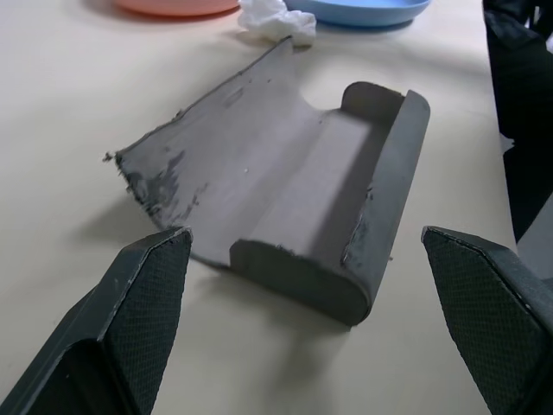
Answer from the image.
range to the crumpled white scrap seen at [274, 20]: 0.32 meters
the spot at pixel [373, 100] depth estimate: 0.23 meters
the spot at pixel [496, 321] vs the spot at pixel [390, 166] nearer: the spot at pixel [496, 321]
how much farther the spot at pixel [244, 143] is than the spot at pixel [392, 221]: 0.06 meters
the spot at pixel [467, 68] camera range: 0.33 meters
camera range to the spot at pixel [258, 261]: 0.13 meters
